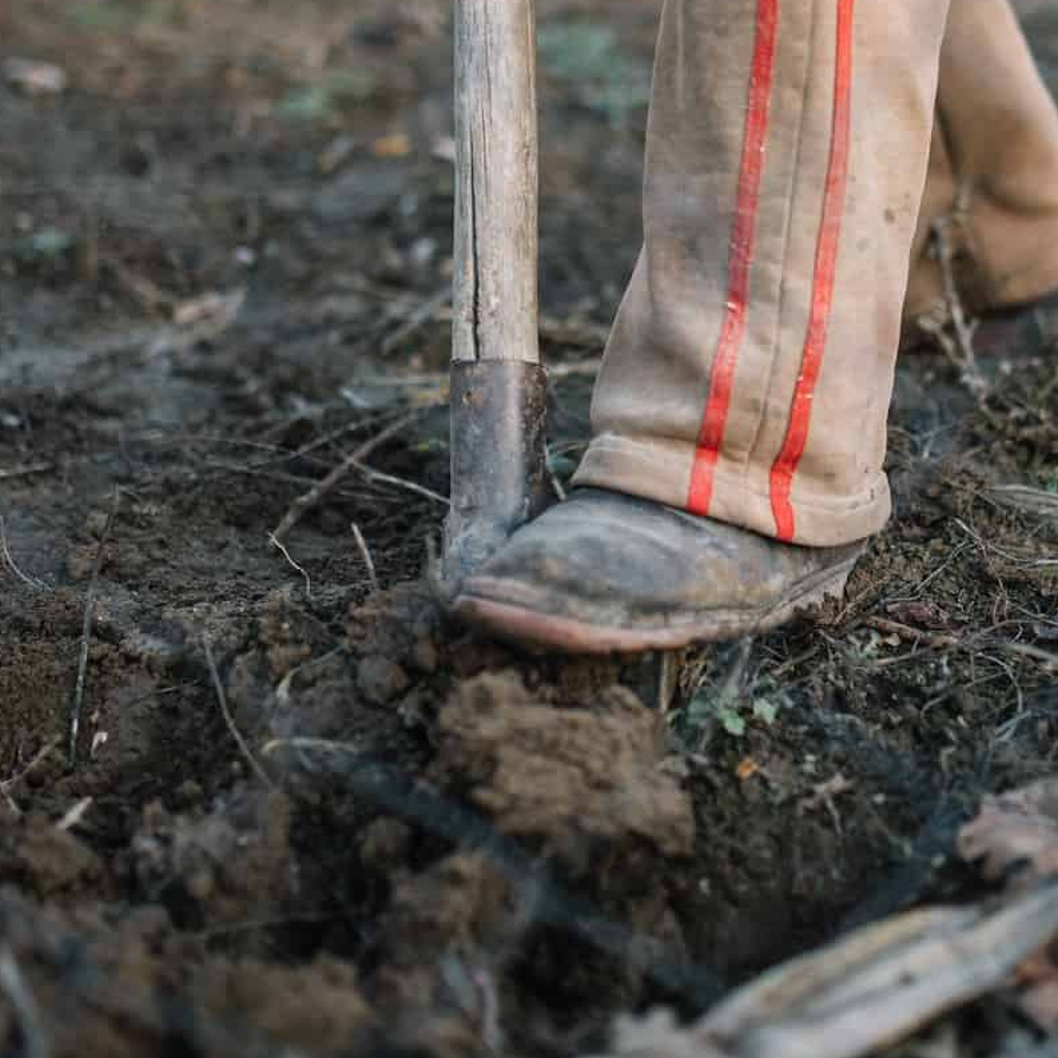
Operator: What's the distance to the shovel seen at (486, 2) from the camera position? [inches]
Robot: 68.9
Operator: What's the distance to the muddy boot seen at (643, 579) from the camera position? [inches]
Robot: 63.0
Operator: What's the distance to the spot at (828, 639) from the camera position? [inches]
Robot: 67.4
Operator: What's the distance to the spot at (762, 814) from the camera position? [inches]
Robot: 61.5
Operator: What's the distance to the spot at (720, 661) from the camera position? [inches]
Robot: 66.4
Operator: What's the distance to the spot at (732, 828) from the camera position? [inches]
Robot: 61.2
